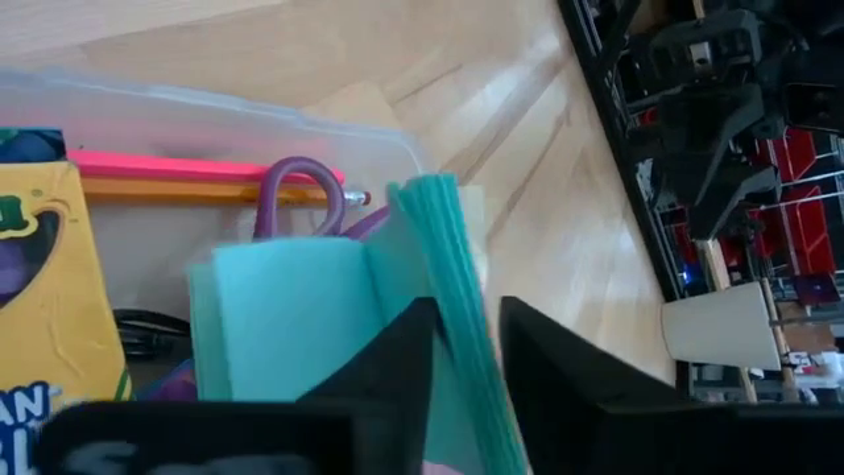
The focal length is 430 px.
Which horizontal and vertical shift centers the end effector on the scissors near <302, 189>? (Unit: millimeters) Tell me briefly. Approximately 63mm to the left and 12mm up.
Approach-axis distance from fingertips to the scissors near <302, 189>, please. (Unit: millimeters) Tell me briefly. Something like 83mm.
